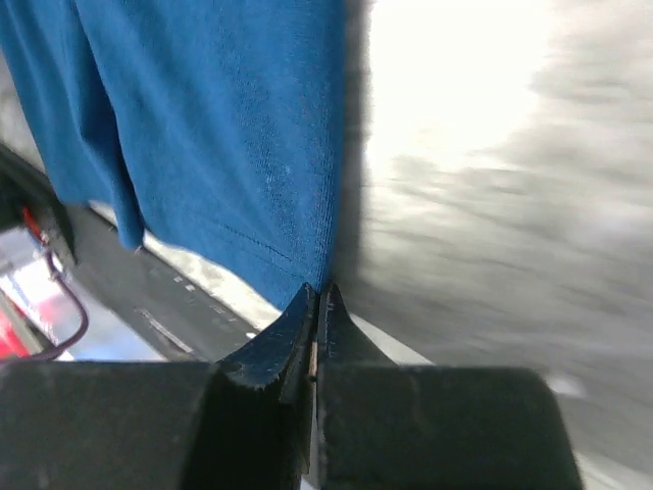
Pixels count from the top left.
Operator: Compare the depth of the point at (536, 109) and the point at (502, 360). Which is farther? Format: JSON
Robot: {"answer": "point at (502, 360)"}
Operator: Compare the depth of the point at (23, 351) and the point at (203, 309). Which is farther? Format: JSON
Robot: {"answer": "point at (23, 351)"}
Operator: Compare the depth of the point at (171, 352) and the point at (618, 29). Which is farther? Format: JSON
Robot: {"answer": "point at (171, 352)"}
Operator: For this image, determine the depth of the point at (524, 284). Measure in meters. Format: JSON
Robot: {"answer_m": 0.100}
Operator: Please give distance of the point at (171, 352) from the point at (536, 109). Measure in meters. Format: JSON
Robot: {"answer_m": 0.306}
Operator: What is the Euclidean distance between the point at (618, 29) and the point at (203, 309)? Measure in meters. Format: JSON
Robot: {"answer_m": 0.223}
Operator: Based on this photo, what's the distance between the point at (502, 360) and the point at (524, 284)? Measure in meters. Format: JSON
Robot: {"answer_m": 0.029}
